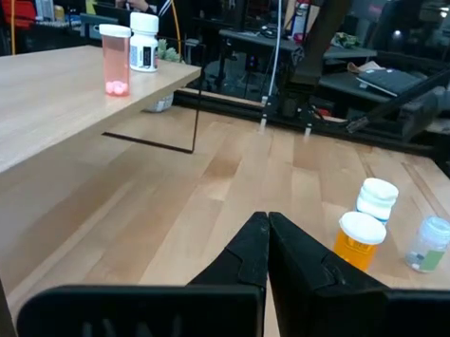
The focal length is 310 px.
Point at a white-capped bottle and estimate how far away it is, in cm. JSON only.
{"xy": [377, 197], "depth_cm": 33.6}
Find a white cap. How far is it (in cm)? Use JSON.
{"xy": [363, 227], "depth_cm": 31.9}
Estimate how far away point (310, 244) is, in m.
0.08
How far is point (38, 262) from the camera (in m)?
0.32
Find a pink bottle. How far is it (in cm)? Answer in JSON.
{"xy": [116, 33], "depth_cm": 30.3}
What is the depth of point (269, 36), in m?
1.20
